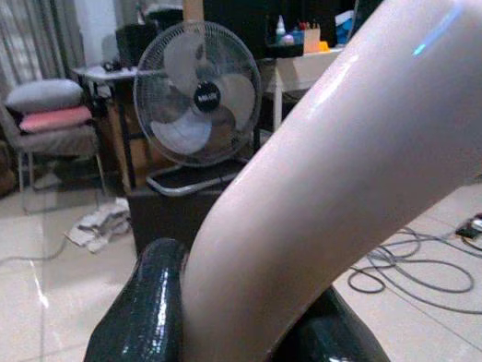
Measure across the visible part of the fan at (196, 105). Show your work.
Physical size ≈ 41.5 cm
Edges: (137, 116), (260, 95)
Size in pixels = √((260 - 137)² + (116 - 95)²) = 125 px
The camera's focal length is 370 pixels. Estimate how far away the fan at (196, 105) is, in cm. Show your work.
Distance = focal length × physical size / size in pixels = 370 × 41.5 / 125 = 122.8 cm
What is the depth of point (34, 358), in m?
1.000
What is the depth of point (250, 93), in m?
1.212
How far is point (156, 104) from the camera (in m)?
1.131
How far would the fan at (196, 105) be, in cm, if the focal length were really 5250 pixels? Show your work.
Distance = focal length × physical size / size in pixels = 5250 × 41.5 / 125 = 1743.0 cm
